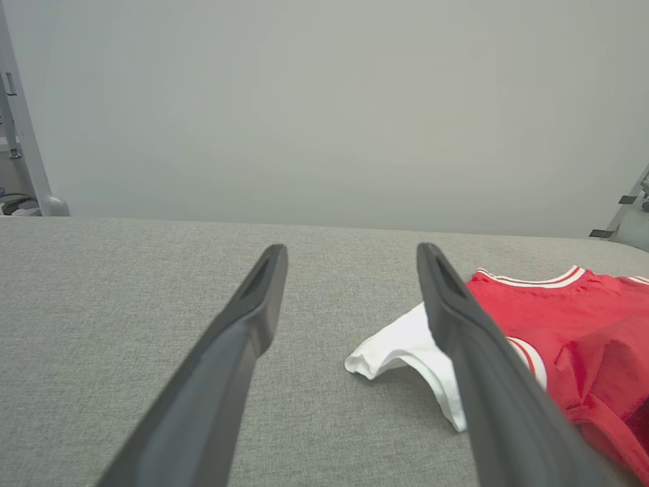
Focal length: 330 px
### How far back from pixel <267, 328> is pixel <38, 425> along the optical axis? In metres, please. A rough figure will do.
0.11

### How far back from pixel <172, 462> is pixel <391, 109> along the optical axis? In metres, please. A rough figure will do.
0.51

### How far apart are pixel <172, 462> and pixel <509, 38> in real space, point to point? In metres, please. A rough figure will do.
0.67

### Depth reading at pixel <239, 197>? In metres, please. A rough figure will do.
0.64

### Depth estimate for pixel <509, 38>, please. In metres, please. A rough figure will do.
0.51

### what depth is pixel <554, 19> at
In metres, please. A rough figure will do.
0.49

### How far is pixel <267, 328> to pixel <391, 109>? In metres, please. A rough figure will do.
0.56

